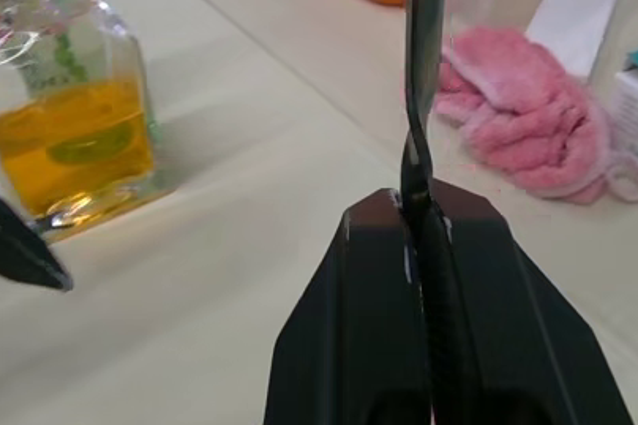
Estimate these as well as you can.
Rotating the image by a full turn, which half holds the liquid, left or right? Left.
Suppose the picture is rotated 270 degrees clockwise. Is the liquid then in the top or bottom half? Bottom.
